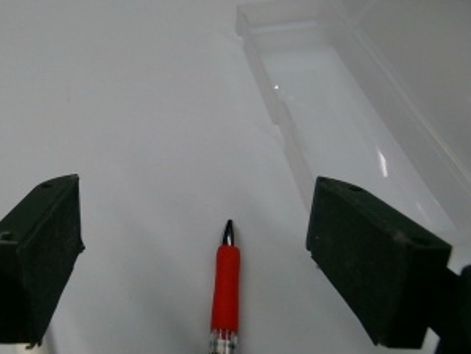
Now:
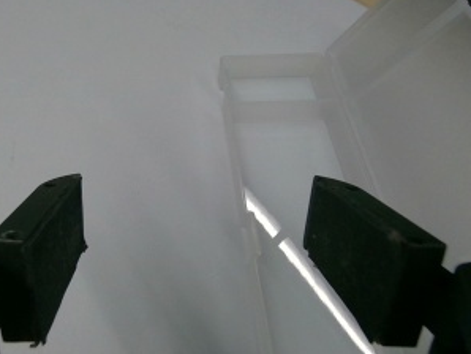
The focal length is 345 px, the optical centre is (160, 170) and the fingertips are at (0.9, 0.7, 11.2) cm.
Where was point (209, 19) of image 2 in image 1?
out of view
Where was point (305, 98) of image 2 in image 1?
[313, 26]
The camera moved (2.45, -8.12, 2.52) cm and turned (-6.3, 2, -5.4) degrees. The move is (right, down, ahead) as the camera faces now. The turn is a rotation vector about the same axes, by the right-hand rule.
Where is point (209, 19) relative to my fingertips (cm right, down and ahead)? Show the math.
In image 1: out of view, so can't triangulate
Depth ≈ 28.6 cm
Right of the camera = (x - centre x) * depth / focal length = (209 - 160) * 28.6 / 345 = 4.1 cm
Down from the camera = (y - centre y) * depth / focal length = (19 - 170) * 28.6 / 345 = -12.5 cm
Offset = (right, down, depth) - fingertips = (4.1, -12.5, 28.6) - (0.9, 0.7, 11.2) = (3.2, -13.2, 17.4) cm
Is that point where the fingertips would close? no
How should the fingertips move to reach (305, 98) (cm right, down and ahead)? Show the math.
In image 1: (313, 26)
Lens distortion: small
With the camera's turn undone = (313, 26) rotated by (6.3, -2, 5.4) degrees = (321, -3)
Disparity in y = -3 - 98 = -101 px
Pixels from centre = -3 - 170 = -173 px
Depth = (focal length * move down - pixels from centre * move ahead) / disparity = (345 * (-8.12) - (-173) * 2.52) / (-101) = (-2801.4 - (-435.96)) / (-101) = -2365.44 / (-101) = 23.4 cm
Right of the camera = (x - centre x) * depth / focal length = (305 - 160) * 23.4 / 345 = 9.8 cm
Down from the camera = (y - centre y) * depth / focal length = (98 - 170) * 23.4 / 345 = -4.9 cm
Offset = (right, down, depth) - fingertips = (9.8, -4.9, 23.4) - (0.9, 0.7, 11.2) = (8.9, -5.6, 12.2) cm
Is that point where the fingertips would close? no
